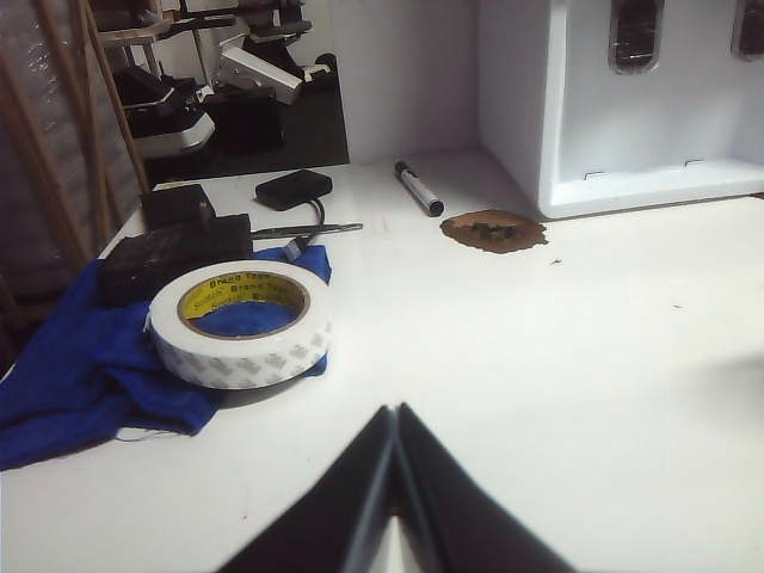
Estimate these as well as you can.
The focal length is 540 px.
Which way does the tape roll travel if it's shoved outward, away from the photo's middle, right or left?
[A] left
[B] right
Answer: [A] left
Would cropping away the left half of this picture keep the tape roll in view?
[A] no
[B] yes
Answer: [A] no
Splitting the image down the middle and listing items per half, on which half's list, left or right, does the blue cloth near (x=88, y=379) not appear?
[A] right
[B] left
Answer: [A] right
